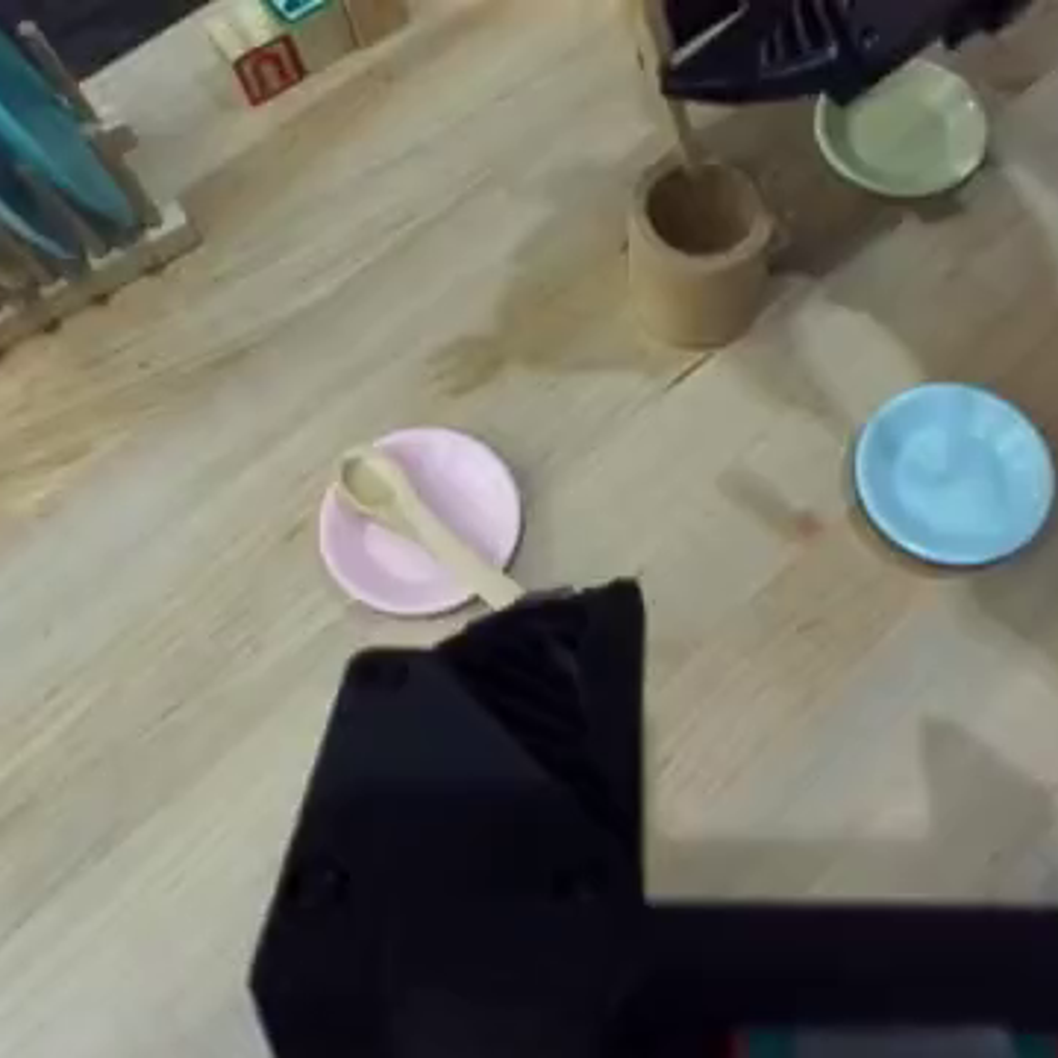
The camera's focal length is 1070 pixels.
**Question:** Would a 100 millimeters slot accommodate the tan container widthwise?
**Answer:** Yes.

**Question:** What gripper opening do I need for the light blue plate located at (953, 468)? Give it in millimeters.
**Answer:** 79 millimeters.

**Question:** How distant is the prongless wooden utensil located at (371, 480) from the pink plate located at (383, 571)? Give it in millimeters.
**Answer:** 37 millimeters.

